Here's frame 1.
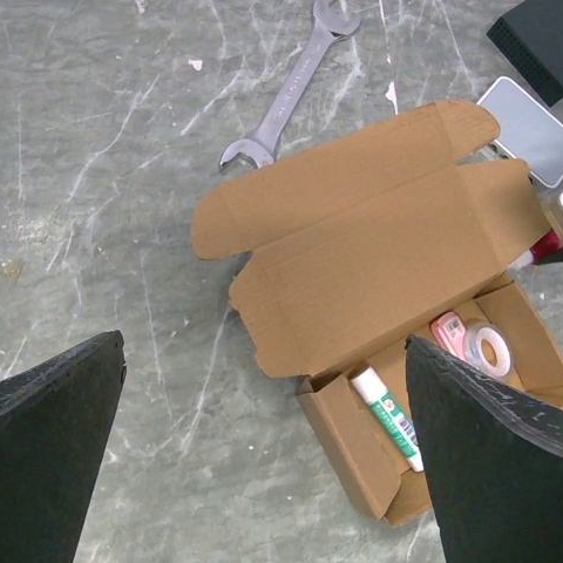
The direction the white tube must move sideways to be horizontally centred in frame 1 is left.
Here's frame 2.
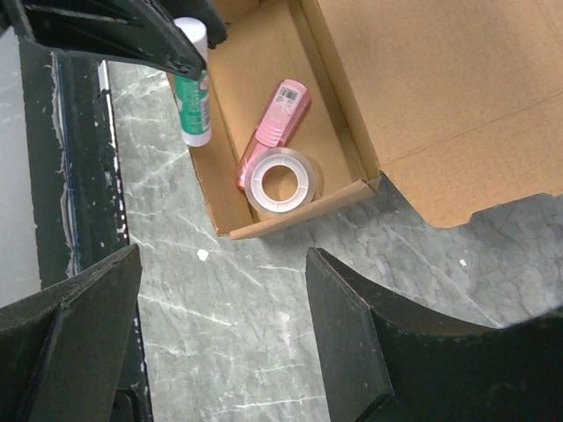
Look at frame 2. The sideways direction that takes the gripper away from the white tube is right.
